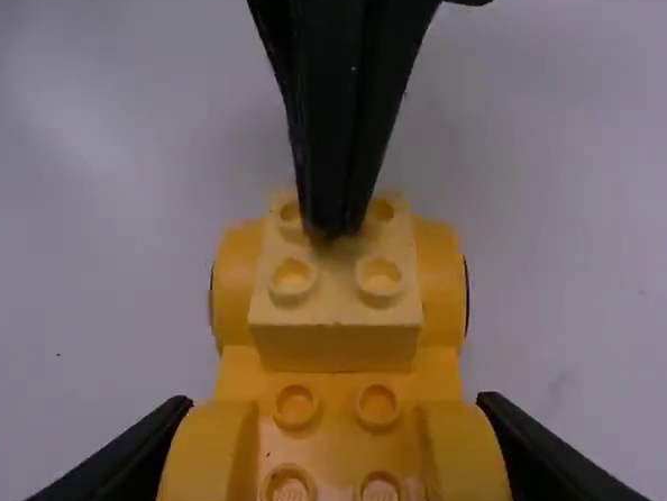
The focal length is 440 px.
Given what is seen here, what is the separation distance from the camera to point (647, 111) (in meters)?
0.18

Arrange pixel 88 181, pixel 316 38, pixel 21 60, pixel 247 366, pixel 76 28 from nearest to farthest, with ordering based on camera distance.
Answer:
pixel 316 38
pixel 247 366
pixel 88 181
pixel 21 60
pixel 76 28

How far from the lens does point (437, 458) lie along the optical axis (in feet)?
0.23

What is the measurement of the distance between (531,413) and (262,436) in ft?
0.21

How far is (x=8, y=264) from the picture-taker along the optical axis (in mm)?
141

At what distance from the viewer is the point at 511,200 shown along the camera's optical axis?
0.15 m

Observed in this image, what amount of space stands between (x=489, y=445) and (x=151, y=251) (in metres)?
0.12

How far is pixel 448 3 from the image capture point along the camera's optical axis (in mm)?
264

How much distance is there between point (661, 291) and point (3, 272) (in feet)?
0.66

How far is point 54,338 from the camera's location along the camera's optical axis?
0.402 ft

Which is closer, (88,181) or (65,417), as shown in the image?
(65,417)

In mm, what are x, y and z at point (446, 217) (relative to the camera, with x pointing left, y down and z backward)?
(-38, -11, -148)

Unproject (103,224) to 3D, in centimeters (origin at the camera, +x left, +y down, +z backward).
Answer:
(8.0, -0.9, -15.2)

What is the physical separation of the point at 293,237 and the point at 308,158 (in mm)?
21

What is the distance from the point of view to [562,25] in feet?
0.79

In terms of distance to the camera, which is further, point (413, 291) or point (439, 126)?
point (439, 126)

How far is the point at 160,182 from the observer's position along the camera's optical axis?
6.51 inches

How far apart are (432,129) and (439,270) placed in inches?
3.99

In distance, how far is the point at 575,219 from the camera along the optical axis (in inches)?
5.72

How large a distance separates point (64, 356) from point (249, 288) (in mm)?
64

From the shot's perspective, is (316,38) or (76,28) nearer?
(316,38)

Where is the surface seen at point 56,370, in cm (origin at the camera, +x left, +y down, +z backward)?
(7.4, 3.2, -11.6)

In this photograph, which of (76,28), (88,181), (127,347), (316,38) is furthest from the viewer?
(76,28)
